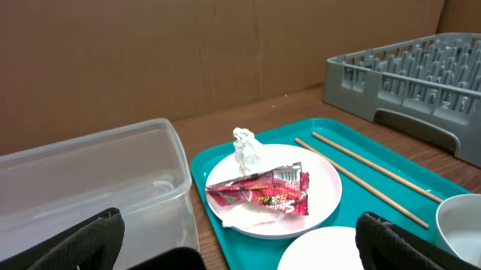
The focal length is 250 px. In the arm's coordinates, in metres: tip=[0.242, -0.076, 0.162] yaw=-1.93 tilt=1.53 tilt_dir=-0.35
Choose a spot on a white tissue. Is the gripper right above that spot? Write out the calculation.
White tissue: at (246, 147)
Where the gripper would land: below the picture
Gap right in the picture ≈ -0.001 m
Gap up in the picture ≈ 0.208 m
Picture right, in the arm's axes = (cos(yaw), sin(yaw)) = (cos(-1.93), sin(-1.93)) = (-0.352, -0.936)
Picture up, in the arm's axes = (-sin(yaw), cos(yaw)) = (0.936, -0.352)
Move = gap right × picture right + gap up × picture up = -0.001 × (-0.352, -0.936) + 0.208 × (0.936, -0.352) = (0.195, -0.072) m
Target = tip + move = (0.242, -0.076) + (0.195, -0.072) = (0.437, -0.148) m
Distance to move = √(0.195² + (-0.072)²) = 0.208 m
Lined up (within 0.02 m)? 0.208 ≥ 0.02, so no
